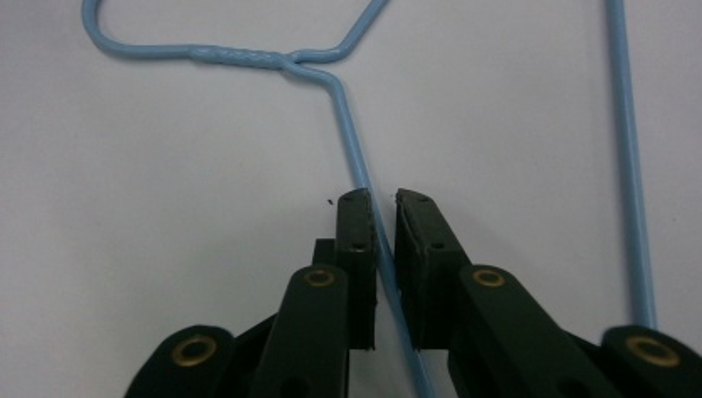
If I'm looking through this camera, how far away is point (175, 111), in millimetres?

The camera is 125 mm from point (175, 111).

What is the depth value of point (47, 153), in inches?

Somewhere near 5 in.

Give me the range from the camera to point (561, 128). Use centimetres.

12 cm or so.

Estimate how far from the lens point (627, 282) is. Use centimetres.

Its depth is about 10 cm.

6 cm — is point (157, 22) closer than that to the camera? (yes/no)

No

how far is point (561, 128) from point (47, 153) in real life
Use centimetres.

Roughly 17 cm.

